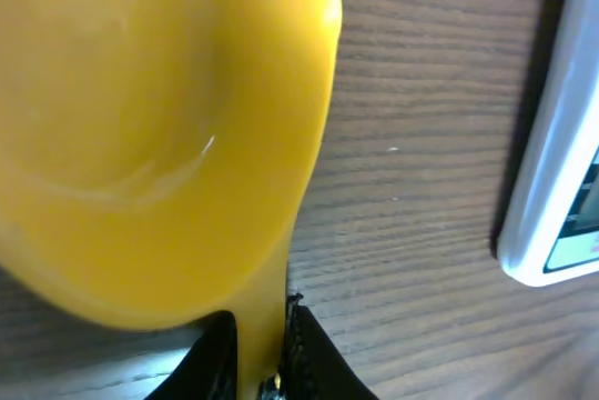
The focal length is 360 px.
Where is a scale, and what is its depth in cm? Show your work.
Pixel: (558, 235)
Opposite edges: (557, 36), (557, 281)
Apparent size = 281 - 36 = 245 px
Actual size ≈ 7.9 cm
Distance = focal length * actual size / apparent size = 360 * 7.9 / 245 = 11.6 cm
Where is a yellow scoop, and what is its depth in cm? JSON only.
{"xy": [118, 117], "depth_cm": 6.9}
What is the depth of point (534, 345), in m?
0.159
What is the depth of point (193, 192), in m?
0.077
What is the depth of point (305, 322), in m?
0.083
